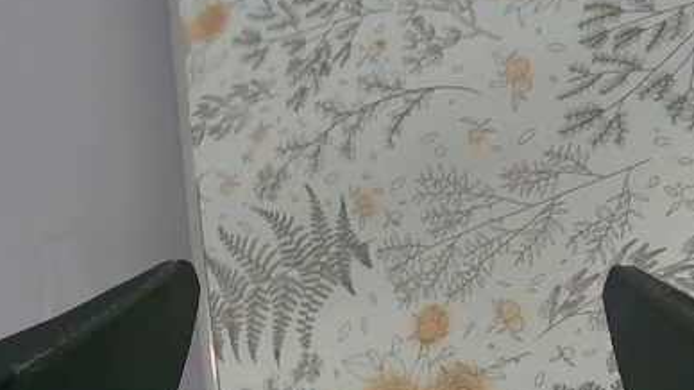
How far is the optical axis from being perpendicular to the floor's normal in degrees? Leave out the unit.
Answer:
57
